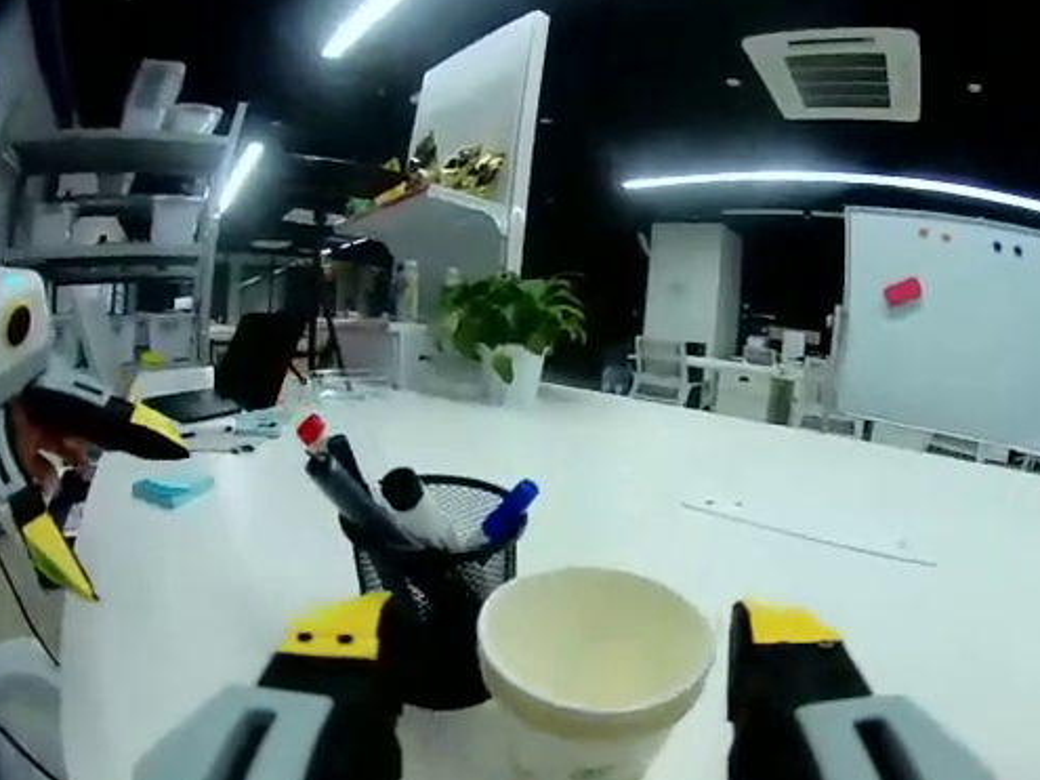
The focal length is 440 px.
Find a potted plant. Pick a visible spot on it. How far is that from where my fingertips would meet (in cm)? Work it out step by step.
Where the fingertips would meet: pixel (605, 572), depth ≈ 12.8 cm
Potted plant: pixel (501, 318), depth ≈ 92.5 cm
Forward = object depth − fingertip depth = 92.5 − 12.8 = 79.7 cm
Right of the fingertips ≈ -15.5 cm
Down from the fingertips ≈ -21.0 cm
Straight-line distance = √(forward² + right² + down²) = √(79.7² + (-15.5)² + (-21.0)²) = 83.9 cm
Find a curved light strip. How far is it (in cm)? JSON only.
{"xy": [683, 179], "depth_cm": 392.1}
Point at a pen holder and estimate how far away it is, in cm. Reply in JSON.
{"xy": [440, 589], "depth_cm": 16.0}
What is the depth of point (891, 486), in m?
0.533
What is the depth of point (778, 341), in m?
5.236
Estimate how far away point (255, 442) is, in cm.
51.8
